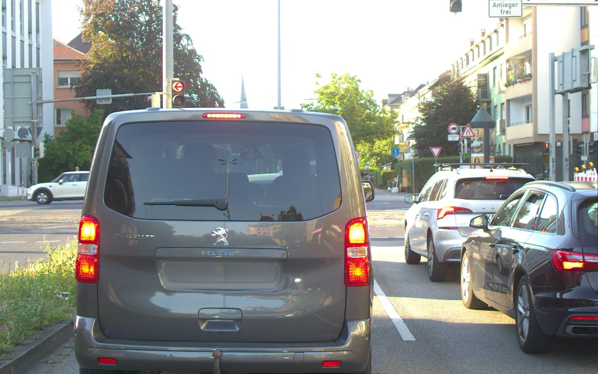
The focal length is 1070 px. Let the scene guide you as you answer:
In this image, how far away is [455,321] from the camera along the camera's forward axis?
10993mm

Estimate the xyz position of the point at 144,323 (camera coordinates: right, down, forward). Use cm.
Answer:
(-90, 82, 628)

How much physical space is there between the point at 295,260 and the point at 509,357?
11.0 ft

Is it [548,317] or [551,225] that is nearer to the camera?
[548,317]

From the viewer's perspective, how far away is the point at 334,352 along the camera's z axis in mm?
6279

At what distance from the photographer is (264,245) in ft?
20.5

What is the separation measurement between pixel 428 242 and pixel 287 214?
968 cm

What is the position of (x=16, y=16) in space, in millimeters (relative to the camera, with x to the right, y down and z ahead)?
(-20121, -11817, 76420)

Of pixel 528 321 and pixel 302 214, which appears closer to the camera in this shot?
pixel 302 214

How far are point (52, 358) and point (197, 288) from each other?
278 cm

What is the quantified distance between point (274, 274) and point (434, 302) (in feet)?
20.9

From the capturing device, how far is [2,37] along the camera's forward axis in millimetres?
72835

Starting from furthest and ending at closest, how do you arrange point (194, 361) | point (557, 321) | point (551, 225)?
point (551, 225) > point (557, 321) > point (194, 361)

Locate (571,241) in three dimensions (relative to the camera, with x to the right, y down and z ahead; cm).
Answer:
(212, 44, 824)

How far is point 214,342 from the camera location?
6295mm

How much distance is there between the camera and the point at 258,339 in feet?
20.5

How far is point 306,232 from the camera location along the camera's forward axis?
20.5 ft

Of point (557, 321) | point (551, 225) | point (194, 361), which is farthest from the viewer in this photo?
point (551, 225)

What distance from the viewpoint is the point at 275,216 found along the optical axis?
624 cm

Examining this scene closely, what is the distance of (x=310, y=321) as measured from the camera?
6.28m

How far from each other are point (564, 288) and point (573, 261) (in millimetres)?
241

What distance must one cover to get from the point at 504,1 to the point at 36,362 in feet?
55.7
